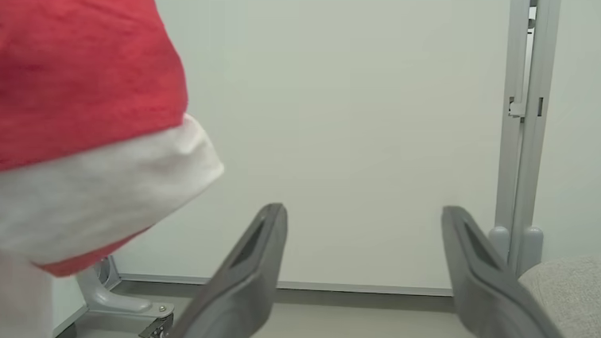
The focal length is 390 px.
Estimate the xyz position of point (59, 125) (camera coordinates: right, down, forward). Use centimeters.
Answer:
(-6.8, -1.2, 11.9)

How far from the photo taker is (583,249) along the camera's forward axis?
2.332 feet

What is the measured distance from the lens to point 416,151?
75.0 centimetres

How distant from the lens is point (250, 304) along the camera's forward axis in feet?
0.270

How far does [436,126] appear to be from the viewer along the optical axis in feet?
2.375

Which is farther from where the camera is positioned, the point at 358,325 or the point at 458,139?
the point at 358,325

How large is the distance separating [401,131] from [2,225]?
69.3 cm

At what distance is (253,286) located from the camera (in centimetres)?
8.3

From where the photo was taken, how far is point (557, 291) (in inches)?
15.66

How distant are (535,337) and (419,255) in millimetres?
801

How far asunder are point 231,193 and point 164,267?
0.301 meters

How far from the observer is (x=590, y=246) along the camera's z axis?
704mm

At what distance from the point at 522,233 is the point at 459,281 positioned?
774 millimetres

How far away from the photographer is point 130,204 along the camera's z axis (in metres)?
0.130

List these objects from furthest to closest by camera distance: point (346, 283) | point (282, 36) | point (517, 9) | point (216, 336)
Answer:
point (346, 283), point (282, 36), point (517, 9), point (216, 336)

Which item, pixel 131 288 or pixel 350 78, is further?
pixel 131 288

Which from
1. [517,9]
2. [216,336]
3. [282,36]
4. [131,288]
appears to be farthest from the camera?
[131,288]

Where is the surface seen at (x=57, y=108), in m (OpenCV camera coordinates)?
(-0.068, -0.017, 0.118)

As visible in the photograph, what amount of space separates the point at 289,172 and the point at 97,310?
556mm

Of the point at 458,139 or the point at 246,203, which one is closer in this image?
the point at 458,139

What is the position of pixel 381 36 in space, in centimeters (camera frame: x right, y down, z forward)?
(14.9, -23.9, 70.1)

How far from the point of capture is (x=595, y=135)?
0.649 m

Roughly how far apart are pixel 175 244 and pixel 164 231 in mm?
43
